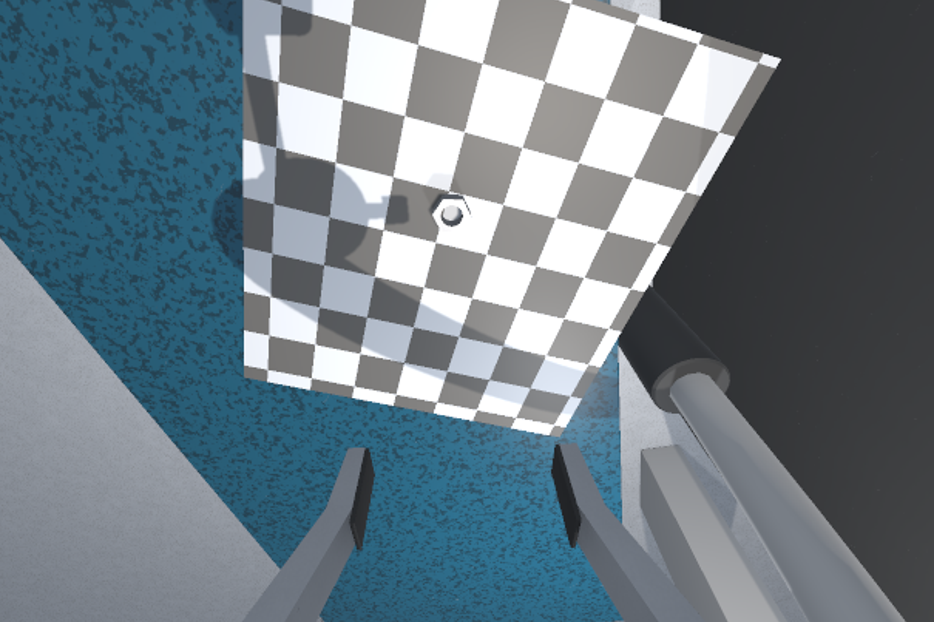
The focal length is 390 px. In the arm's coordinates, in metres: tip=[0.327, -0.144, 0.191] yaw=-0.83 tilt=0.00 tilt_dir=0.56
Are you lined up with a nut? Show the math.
Nut: at (451, 224)
Where the gripper would land: (452, 205)
Offset right in the image ≈ -0.001 m
Offset up in the image ≈ -0.015 m
Image right, in the arm's axes = (cos(yaw), sin(yaw)) = (cos(-0.83), sin(-0.83)) = (0.675, -0.738)
Image up, in the arm's axes = (-sin(yaw), cos(yaw)) = (0.738, 0.675)
Move = offset right · image right + offset up · image up = -0.001 · (0.675, -0.738) + (-0.015) · (0.738, 0.675) = (-0.012, -0.009) m
Goal = tip + move = (0.327, -0.144) + (-0.012, -0.009) = (0.315, -0.153) m
Distance to move = √((-0.012)² + (-0.009)²) = 0.015 m
Lined up (within 0.02 m)? 0.015 < 0.02, so yes
